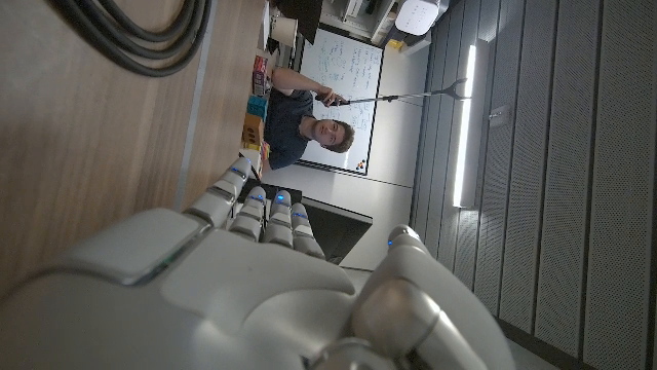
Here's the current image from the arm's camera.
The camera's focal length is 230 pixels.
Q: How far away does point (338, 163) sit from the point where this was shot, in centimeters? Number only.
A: 217.5
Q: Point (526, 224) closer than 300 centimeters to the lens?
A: yep
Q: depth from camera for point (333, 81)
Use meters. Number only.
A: 2.157
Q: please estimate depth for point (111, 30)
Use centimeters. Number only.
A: 12.2
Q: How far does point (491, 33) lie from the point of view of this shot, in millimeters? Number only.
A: 1835
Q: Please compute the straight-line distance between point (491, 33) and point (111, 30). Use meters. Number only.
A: 2.502
